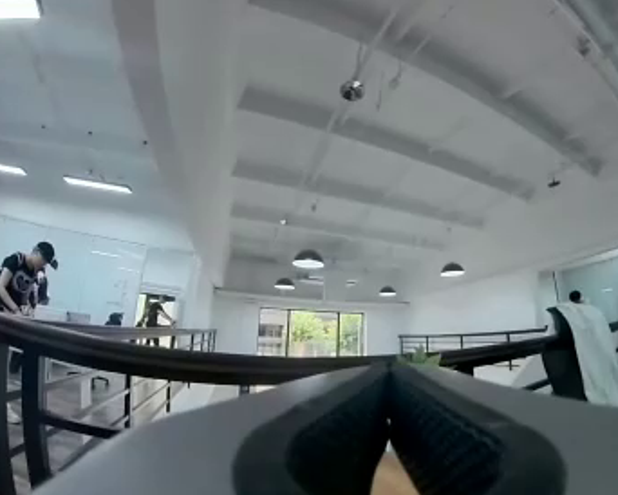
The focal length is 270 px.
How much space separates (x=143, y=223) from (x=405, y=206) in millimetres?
4976

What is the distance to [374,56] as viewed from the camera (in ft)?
7.469

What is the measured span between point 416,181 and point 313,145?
1892 millimetres

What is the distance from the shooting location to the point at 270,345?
6.027 meters

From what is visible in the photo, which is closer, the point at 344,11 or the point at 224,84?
the point at 344,11

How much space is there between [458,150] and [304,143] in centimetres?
227.9

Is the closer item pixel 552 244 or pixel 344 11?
pixel 344 11

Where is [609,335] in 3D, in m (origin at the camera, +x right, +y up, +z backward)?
(1.256, -0.424, -0.709)

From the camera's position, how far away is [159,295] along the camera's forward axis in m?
5.090

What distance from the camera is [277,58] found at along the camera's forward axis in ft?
8.230

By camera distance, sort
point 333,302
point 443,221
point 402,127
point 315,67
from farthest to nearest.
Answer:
point 333,302 > point 443,221 > point 402,127 > point 315,67

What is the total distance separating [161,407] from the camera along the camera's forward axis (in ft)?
7.982

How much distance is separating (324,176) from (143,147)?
307.4 centimetres

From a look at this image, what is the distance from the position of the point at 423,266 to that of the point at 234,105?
5.387 meters

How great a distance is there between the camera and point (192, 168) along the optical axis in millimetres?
2386

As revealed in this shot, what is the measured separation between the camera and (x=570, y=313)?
0.796 m

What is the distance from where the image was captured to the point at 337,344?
602.0cm

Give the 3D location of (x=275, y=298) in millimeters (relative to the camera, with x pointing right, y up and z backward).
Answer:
(-776, -1172, -6346)

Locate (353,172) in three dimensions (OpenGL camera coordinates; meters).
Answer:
(0.696, 1.235, -4.342)

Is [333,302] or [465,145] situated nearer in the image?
[465,145]

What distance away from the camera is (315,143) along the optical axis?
3.740 m

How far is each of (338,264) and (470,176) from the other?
3777mm

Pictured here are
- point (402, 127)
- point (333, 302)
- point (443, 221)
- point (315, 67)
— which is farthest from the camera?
point (333, 302)
